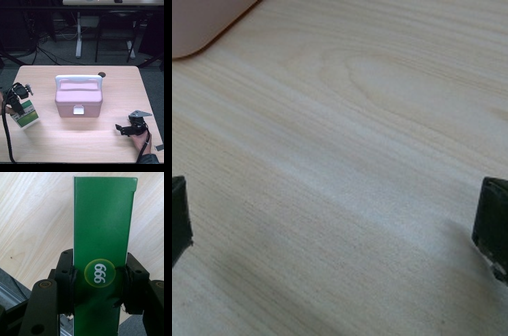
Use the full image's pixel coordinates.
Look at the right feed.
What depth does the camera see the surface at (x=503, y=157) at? 12.3 cm.
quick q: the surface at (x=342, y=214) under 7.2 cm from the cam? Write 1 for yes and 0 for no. 0
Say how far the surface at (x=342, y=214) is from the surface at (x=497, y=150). 6.6 cm.
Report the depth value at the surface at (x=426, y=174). 12.0 cm.
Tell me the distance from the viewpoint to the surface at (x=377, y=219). 11.1 cm.
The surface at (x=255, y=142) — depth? 12.9 cm.
